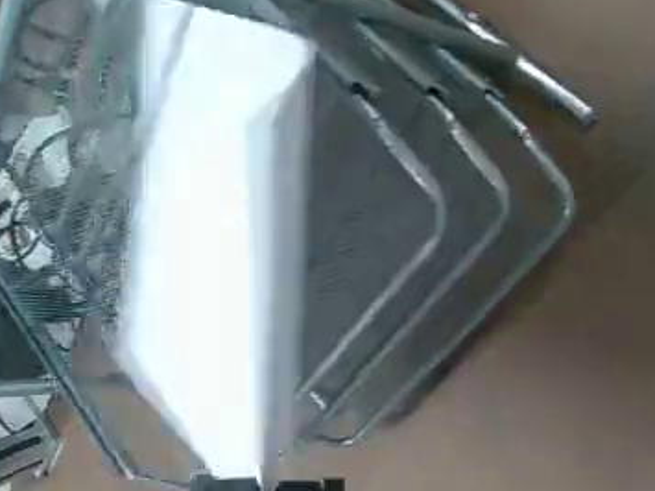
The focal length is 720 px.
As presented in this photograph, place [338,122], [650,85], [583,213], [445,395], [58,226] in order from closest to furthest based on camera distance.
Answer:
[338,122] < [650,85] < [583,213] < [58,226] < [445,395]

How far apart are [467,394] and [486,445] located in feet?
0.123

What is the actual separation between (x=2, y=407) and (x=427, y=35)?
79.2 cm

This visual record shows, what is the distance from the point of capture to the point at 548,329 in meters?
0.442

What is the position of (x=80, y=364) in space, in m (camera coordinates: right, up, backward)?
(-0.157, -0.076, -0.446)

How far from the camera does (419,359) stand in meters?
0.459

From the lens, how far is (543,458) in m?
0.456

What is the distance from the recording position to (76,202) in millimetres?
443

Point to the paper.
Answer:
(216,251)

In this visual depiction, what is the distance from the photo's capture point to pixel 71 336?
0.456 m

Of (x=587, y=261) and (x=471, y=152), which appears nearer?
(x=471, y=152)

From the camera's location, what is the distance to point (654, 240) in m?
0.398

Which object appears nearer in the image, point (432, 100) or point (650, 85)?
point (432, 100)

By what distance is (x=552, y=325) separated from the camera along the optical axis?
440mm

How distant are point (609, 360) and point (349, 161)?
216 millimetres

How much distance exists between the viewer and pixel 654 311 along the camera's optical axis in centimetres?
40.3

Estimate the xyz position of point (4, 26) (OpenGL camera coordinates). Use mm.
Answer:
(-125, 84, -279)

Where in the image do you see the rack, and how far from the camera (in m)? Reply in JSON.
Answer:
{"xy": [454, 159], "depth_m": 0.324}

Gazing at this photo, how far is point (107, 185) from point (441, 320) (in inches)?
8.62
